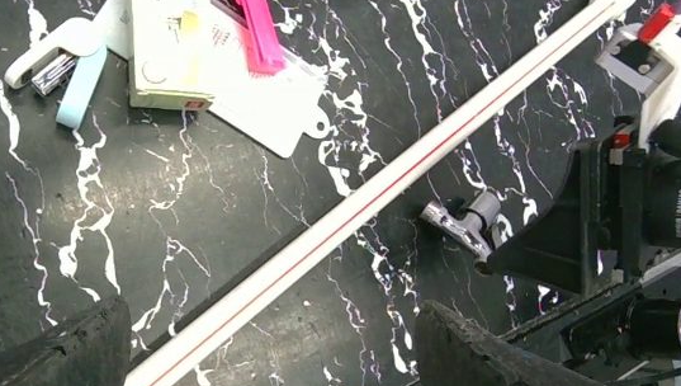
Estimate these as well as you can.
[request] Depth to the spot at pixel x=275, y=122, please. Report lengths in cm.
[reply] 43.5 centimetres
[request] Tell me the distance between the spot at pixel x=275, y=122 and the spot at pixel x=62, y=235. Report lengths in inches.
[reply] 7.1 inches
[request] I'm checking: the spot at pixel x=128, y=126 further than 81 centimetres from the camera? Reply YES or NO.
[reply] NO
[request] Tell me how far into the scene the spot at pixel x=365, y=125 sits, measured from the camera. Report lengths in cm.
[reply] 47.9 centimetres
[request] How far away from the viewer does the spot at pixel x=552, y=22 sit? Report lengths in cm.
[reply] 61.2 centimetres
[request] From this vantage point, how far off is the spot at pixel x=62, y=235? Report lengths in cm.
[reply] 34.8 centimetres
